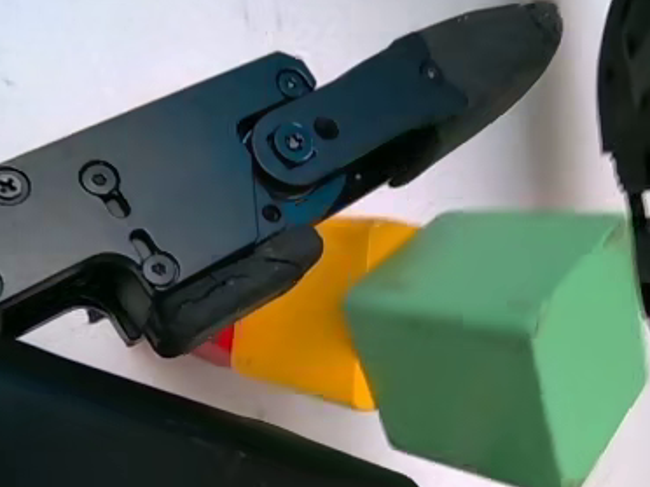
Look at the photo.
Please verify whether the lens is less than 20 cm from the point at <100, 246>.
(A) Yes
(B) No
A
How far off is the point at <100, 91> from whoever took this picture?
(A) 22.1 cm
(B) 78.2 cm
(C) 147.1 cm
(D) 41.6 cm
A
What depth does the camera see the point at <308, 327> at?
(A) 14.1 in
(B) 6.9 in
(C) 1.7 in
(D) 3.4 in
B
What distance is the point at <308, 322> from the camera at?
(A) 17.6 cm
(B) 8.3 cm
A
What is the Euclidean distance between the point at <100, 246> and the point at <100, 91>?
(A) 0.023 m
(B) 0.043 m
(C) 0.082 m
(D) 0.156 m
D
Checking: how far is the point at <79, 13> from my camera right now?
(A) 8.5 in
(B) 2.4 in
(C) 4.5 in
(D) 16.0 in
A
